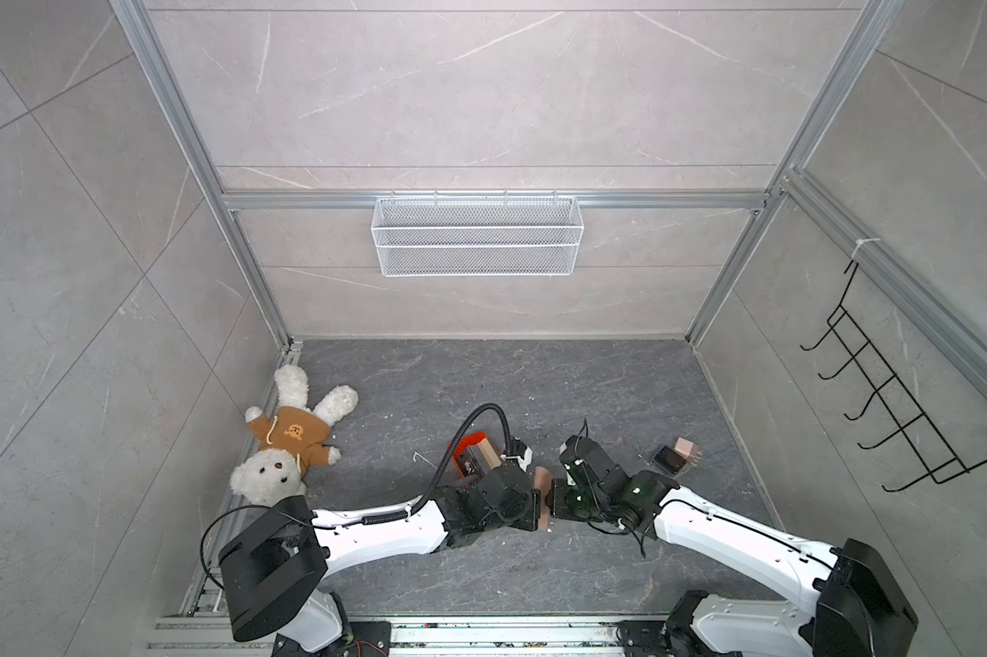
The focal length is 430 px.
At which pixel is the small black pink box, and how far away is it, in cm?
(671, 460), 96.0 cm
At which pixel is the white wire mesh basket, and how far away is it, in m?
(538, 249), 1.005 m
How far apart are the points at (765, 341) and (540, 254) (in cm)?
55.8
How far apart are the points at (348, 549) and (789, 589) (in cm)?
46.9
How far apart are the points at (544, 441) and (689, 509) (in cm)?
49.2
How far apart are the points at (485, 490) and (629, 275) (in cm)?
75.7
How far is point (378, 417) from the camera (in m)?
1.063
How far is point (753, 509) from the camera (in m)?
0.914
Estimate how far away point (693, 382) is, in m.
1.142
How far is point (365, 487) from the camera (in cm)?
94.5
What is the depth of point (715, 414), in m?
1.077
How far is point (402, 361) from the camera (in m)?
1.182
